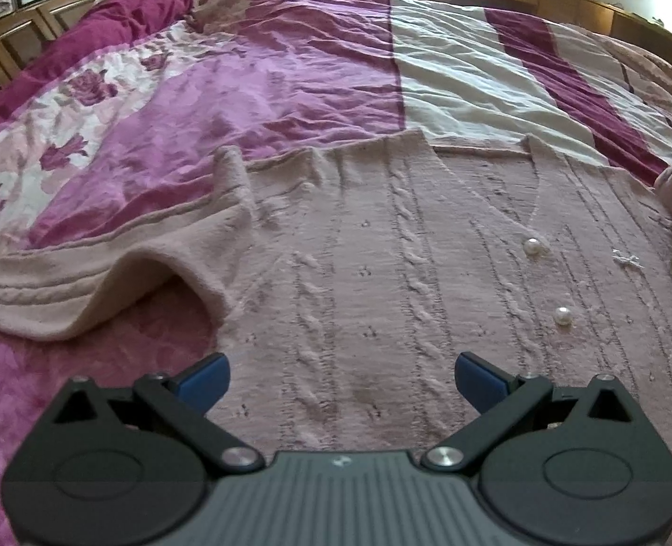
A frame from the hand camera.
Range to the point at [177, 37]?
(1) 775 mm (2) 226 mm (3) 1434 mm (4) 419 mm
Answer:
1
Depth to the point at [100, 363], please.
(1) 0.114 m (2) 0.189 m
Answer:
2
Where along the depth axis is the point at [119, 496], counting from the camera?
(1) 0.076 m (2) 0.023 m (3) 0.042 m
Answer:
3
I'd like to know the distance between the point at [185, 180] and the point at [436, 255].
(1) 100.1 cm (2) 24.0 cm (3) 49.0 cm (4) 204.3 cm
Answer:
2
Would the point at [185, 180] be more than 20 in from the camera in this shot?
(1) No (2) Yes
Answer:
1
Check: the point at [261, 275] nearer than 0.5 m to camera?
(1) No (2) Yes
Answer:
2
